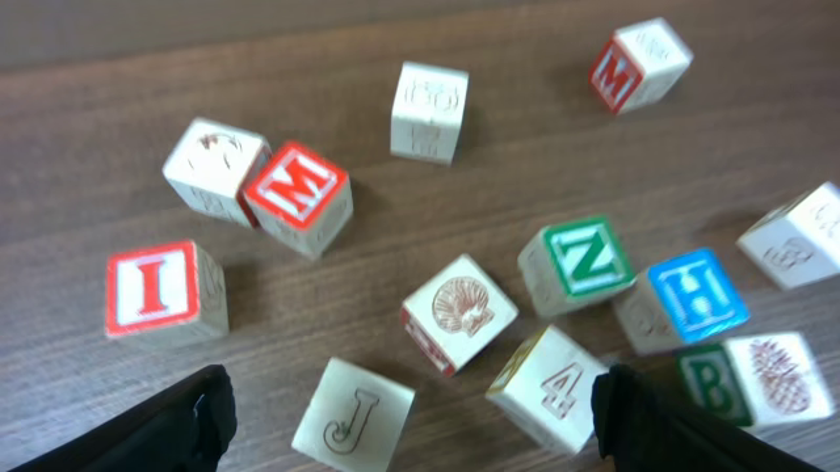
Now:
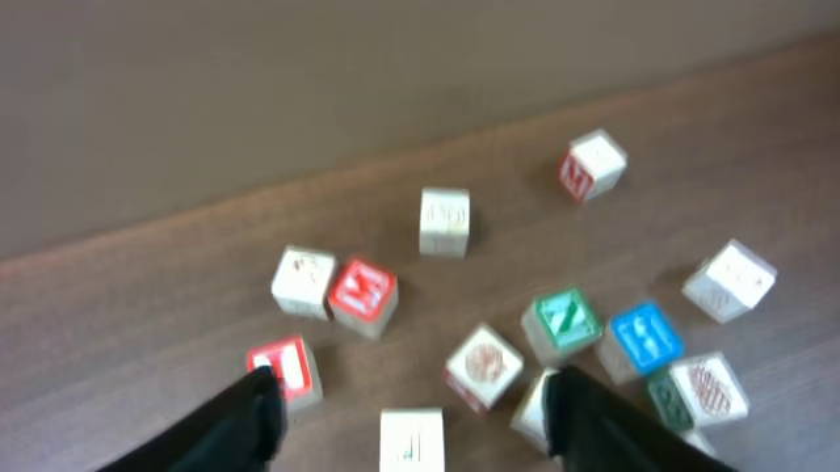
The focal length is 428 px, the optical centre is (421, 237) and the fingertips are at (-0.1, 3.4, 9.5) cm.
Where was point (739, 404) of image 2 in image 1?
[820, 399]
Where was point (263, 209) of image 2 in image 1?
[185, 72]
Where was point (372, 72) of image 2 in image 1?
out of view
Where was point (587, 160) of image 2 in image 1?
[637, 51]
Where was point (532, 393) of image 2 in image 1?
[524, 356]
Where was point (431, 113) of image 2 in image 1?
out of view
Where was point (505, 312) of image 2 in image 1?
[499, 243]
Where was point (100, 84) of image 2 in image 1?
out of view
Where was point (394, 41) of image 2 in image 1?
out of view
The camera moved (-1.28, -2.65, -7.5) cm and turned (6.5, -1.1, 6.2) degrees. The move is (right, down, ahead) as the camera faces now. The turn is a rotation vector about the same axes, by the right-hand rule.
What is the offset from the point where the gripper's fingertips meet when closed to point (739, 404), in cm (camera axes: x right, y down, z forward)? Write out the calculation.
Same point in image 1: (820, 399)
Lens distortion: small
Corrected for the turn = (820, 399) rotated by (-6.5, 1.1, -6.2) degrees = (874, 412)
Disparity in x = 874 − 739 = 135 px
Pixels from centre = 874 − 421 = 453 px
Depth = (focal length × move right − pixels from centre × move ahead) / disparity = (428 × (-1.28) − 453 × (-7.5)) / 135 = (-547.84 − (-3397.5)) / 135 = 2849.66 / 135 = 21.1 cm
Right of the camera ≈ 16.0 cm
Down from the camera ≈ 8.4 cm
From the fingertips = (right, down, depth) − fingertips = (16.0, 8.4, 21.1) − (-0.1, 3.4, 9.5) = (16.1, 5.0, 11.6) cm
Between the fingers? no
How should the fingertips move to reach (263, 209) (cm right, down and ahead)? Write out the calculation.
Same point in image 1: (185, 72)
Lens distortion: small
Corrected for the turn = (185, 72) rotated by (-6.5, 1.1, -6.2) degrees = (190, 151)
Disparity in x = 190 − 263 = -73 px
Pixels from centre = 190 − 421 = -231 px
Depth = (focal length × move right − pixels from centre × move ahead) / disparity = (428 × (-1.28) − (-231) × (-7.5)) / (-73) = (-547.84 − 1732.5) / (-73) = -2280.34 / (-73) = 31.2 cm
Right of the camera = (x − centre x) × depth / focal length = (263 − 421) × 31.2 / 428 = -11.5 cm
Down from the camera = (y − centre y) × depth / focal length = (209 − 237) × 31.2 / 428 = -2.0 cm
From the fingertips = (right, down, depth) − fingertips = (-11.5, -2.0, 31.2) − (-0.1, 3.4, 9.5) = (-11.4, -5.4, 21.7) cm
Between the fingers? no
